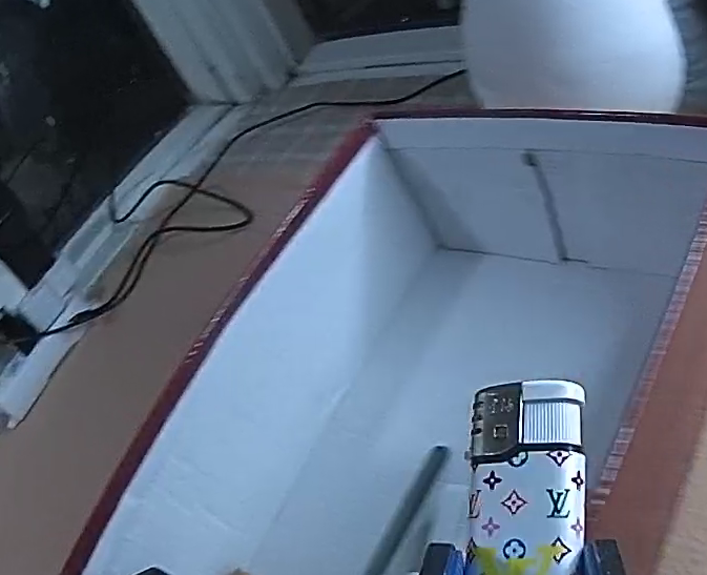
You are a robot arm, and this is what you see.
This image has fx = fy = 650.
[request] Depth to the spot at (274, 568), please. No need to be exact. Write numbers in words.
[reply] Three hundred four millimetres
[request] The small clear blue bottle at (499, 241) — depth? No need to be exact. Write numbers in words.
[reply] Not found
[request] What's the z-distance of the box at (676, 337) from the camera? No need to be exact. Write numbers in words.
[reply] One hundred seventy-eight millimetres
